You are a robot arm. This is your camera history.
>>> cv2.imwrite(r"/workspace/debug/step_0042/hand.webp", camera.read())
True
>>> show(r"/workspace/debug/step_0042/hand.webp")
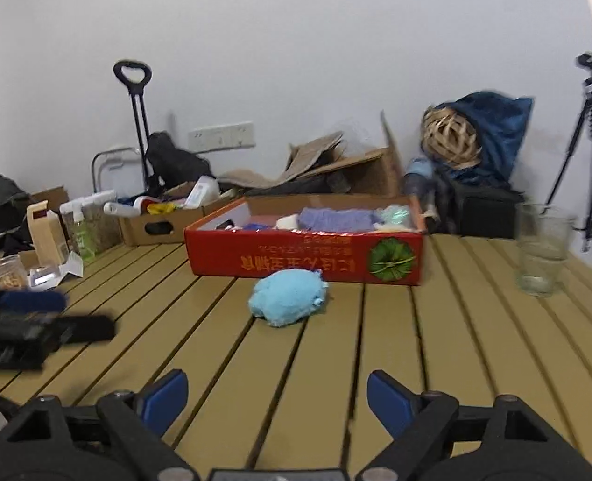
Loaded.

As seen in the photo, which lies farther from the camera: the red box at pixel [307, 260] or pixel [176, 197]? It would be pixel [176, 197].
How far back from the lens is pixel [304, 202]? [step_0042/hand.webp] About 65.8 centimetres.
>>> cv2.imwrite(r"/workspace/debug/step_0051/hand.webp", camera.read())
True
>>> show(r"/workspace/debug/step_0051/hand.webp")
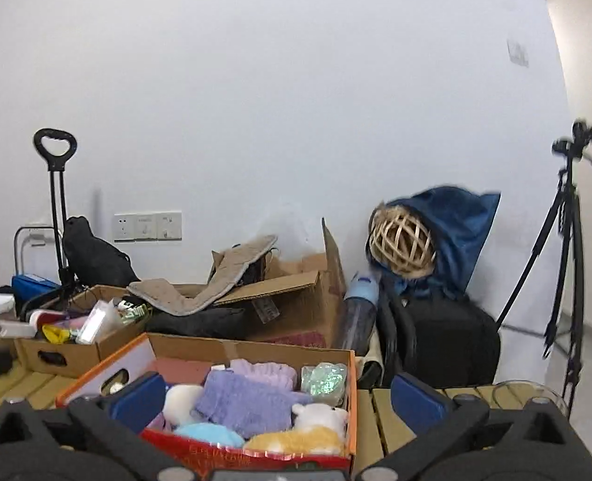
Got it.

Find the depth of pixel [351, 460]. 25.0 centimetres from the camera.
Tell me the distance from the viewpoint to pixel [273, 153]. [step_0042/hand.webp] Around 121.4 centimetres.
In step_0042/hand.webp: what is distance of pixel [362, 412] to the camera Looks like 22.8 centimetres.
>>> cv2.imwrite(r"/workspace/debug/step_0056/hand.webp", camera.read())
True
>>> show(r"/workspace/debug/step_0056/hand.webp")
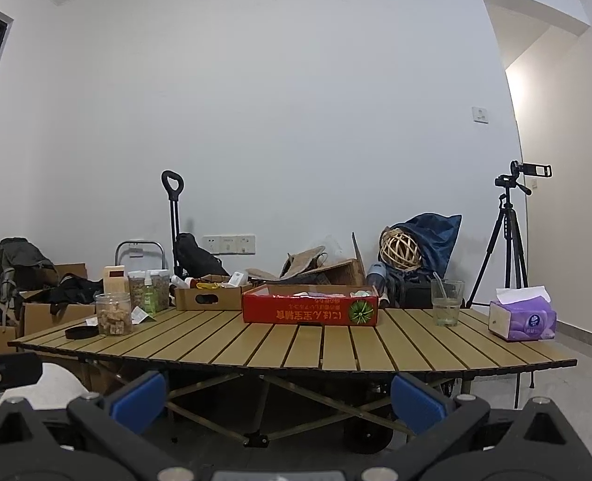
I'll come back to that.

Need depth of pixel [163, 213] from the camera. Looks like 166.9 centimetres.
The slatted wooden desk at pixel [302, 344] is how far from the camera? That's 63.8 centimetres.
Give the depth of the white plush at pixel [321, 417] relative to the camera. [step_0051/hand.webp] Depth: 33.7 centimetres.
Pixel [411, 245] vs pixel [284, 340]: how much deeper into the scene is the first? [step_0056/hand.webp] Around 72.8 centimetres deeper.
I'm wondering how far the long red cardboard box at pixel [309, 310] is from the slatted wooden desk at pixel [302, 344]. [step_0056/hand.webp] They're about 17.1 centimetres apart.
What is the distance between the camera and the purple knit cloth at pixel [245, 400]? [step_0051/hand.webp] I'd say 37.5 centimetres.
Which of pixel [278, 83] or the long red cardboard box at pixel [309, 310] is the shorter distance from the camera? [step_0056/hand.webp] I'd say the long red cardboard box at pixel [309, 310].
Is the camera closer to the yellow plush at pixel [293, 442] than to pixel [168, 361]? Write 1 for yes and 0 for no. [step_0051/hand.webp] 1
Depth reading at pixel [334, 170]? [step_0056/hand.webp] Somewhere near 161.4 centimetres.
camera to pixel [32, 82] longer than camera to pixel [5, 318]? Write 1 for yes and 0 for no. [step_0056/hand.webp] 1
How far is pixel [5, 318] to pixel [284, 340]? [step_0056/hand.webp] Around 136.2 centimetres.
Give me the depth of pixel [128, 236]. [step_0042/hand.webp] Around 70.1 centimetres.
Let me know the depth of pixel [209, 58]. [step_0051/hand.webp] 99.9 centimetres or so.
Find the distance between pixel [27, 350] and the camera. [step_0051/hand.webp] About 46.1 centimetres.
